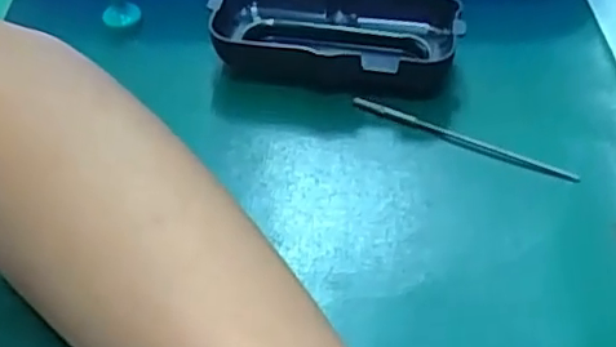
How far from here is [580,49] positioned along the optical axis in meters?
0.346

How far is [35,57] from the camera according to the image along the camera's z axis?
0.255 metres

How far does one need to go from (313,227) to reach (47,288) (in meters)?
0.098

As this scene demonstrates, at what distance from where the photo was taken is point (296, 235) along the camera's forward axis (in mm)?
279

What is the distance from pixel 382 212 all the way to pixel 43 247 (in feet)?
0.402

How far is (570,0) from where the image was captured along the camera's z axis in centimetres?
37.4

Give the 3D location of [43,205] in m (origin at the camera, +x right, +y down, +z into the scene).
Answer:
(-0.081, 0.010, 0.227)

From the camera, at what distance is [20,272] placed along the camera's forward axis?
237mm

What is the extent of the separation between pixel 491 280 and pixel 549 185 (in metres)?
0.054

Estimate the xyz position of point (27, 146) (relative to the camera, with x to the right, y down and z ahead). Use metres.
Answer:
(-0.087, -0.009, 0.231)

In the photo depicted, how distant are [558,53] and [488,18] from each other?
4.3cm

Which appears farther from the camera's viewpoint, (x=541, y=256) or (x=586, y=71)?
(x=586, y=71)

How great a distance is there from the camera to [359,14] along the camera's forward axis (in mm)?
343

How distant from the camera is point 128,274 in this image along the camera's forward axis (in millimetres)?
205

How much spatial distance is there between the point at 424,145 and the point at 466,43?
75mm

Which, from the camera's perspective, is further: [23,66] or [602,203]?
[602,203]

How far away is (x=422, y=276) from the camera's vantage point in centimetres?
26.6

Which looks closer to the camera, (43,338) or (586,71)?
(43,338)

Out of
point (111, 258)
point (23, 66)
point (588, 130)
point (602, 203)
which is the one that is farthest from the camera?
point (588, 130)

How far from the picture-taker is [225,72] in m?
0.339

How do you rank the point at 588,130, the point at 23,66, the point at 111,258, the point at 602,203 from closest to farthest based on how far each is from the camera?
the point at 111,258 → the point at 23,66 → the point at 602,203 → the point at 588,130

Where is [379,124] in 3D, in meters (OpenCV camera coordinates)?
(0.031, -0.021, 0.318)

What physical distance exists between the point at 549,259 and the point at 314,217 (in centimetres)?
8.8
